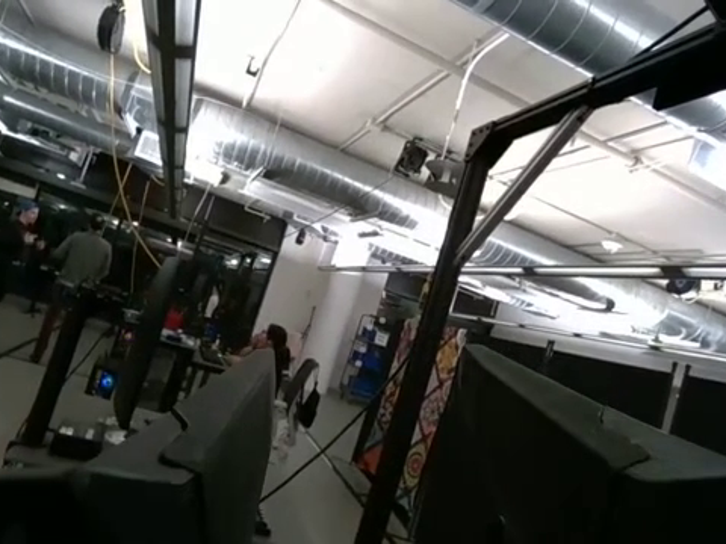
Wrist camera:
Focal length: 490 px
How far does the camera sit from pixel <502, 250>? around 499.9cm
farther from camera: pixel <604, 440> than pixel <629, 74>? no
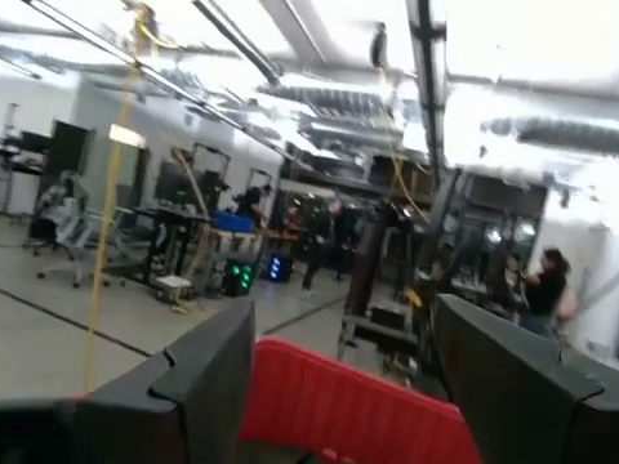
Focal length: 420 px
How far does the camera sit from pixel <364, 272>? around 142.6cm
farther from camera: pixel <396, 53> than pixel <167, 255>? no
